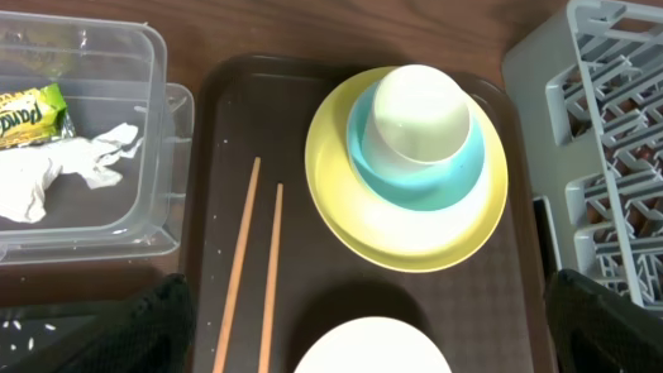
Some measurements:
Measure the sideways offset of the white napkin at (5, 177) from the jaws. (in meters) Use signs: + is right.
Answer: -0.240
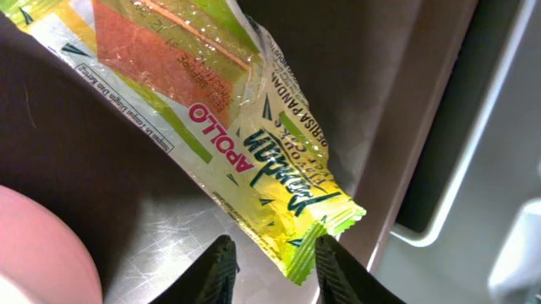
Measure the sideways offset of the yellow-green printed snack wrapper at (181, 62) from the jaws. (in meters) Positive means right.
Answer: -0.029
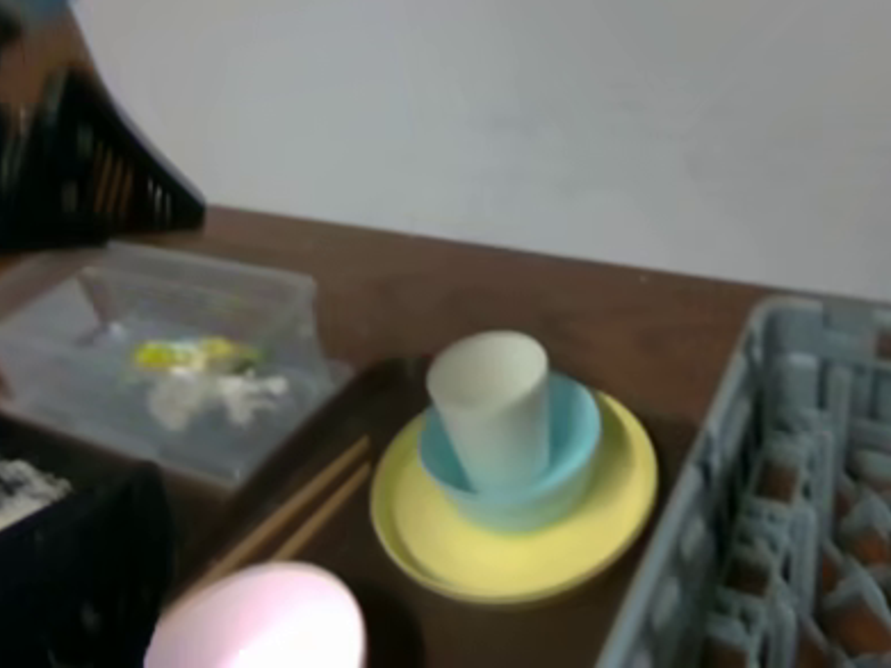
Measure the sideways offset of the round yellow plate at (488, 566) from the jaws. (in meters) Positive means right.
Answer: -0.023
